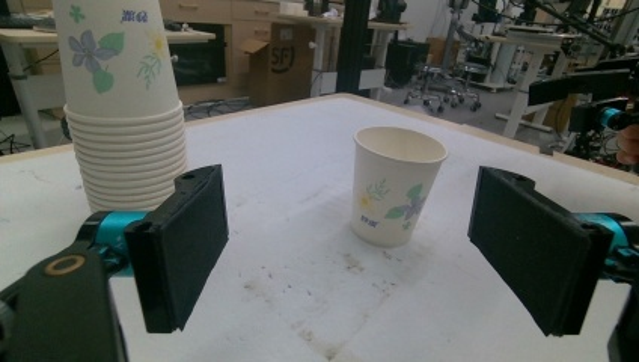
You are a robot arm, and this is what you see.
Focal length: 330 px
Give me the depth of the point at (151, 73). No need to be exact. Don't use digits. twenty centimetres
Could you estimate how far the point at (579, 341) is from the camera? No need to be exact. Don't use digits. twenty centimetres
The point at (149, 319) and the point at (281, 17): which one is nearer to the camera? the point at (149, 319)
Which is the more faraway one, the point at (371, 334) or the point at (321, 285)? the point at (321, 285)
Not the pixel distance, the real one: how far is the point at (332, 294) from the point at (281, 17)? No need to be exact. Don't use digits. two hundred forty-three centimetres
